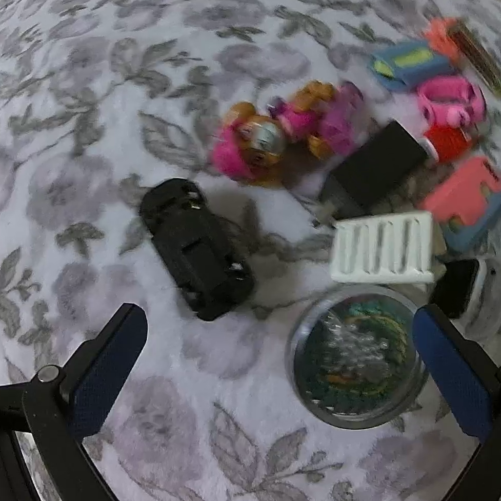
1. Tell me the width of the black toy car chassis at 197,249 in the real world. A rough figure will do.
Looks like 4 cm.
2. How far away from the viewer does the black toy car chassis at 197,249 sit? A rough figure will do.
Maybe 14 cm.
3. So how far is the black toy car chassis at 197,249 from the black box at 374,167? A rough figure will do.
That's roughly 9 cm.
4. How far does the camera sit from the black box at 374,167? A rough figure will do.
Close to 15 cm.
